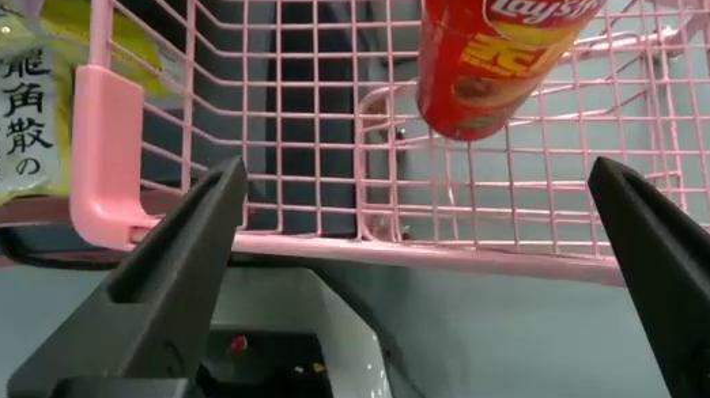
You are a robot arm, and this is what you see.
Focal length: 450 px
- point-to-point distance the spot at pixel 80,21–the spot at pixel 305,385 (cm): 61.2
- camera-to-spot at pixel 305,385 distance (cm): 73.8
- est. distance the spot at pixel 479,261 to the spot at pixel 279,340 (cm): 63.8
